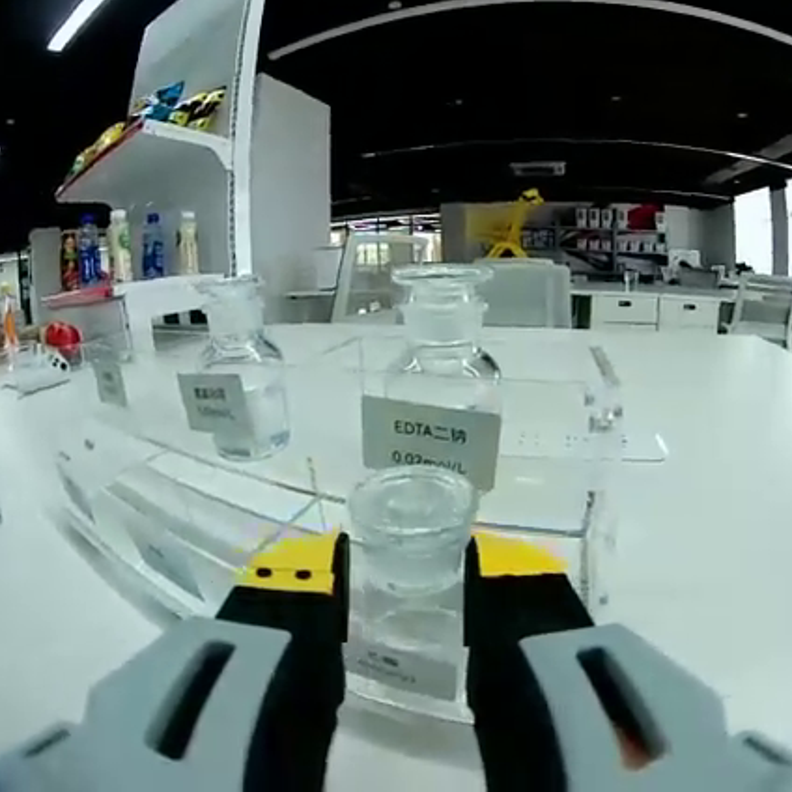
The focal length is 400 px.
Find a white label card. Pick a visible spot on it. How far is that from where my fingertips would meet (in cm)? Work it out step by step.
Where the fingertips would meet: at (441, 507), depth ≈ 12.8 cm
White label card: at (402, 432), depth ≈ 13.7 cm
Ahead = object depth - fingertip depth = 13.7 - 12.8 = 0.9 cm
Right of the fingertips ≈ -1.3 cm
Down from the fingertips ≈ -2.5 cm
Straight-line distance = sqrt(ahead^2 + right^2 + down^2) = sqrt(0.9^2 + (-1.3)^2 + (-2.5)^2) = 3.0 cm
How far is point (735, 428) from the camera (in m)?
0.298
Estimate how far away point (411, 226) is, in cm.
570.7
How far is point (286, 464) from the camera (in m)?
0.160
